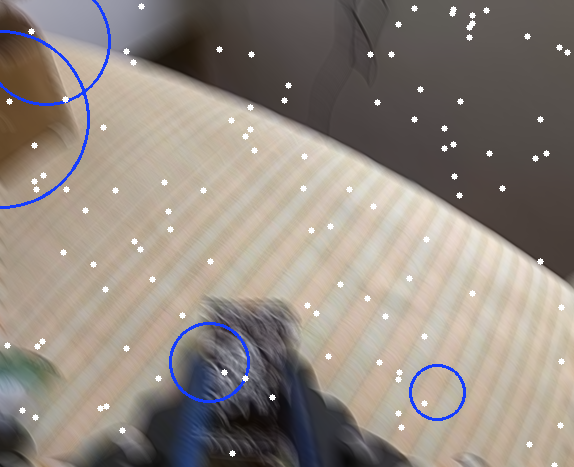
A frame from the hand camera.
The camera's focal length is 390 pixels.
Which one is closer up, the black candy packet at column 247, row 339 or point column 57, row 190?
Pretty sure it's the black candy packet at column 247, row 339.
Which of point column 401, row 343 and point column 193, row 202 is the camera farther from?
Looks like point column 193, row 202.
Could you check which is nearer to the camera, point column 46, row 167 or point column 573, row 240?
I'd say point column 46, row 167.
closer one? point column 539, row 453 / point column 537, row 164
Closer: point column 539, row 453
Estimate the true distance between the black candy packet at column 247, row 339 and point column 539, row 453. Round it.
Approximately 13 centimeters.
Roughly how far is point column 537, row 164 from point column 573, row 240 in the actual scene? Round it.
Looks like 12 centimeters.
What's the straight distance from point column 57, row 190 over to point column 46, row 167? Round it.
I'd say 2 centimeters.
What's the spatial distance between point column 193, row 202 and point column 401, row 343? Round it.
My estimate is 10 centimeters.
